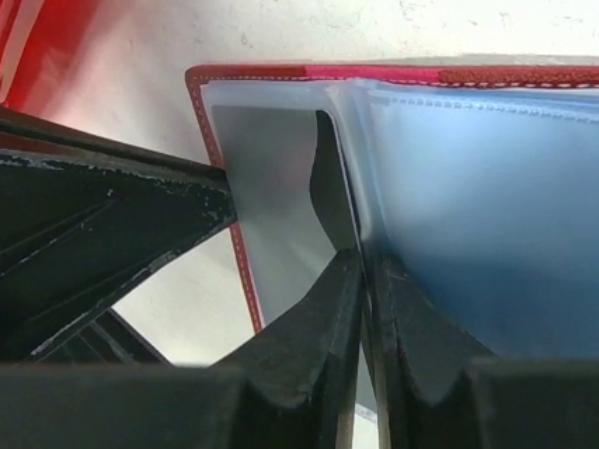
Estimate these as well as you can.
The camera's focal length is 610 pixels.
deeper object, the spot at (337, 93) vs the spot at (239, 112) = spot at (239, 112)
the spot at (570, 23) camera range (mm) = 91
the spot at (201, 42) depth from viewpoint (mm) = 180
depth reading for the spot at (498, 97) (mm) = 102
estimated depth of the spot at (27, 219) (mm) = 164
the spot at (403, 340) range from camera (mm) = 89
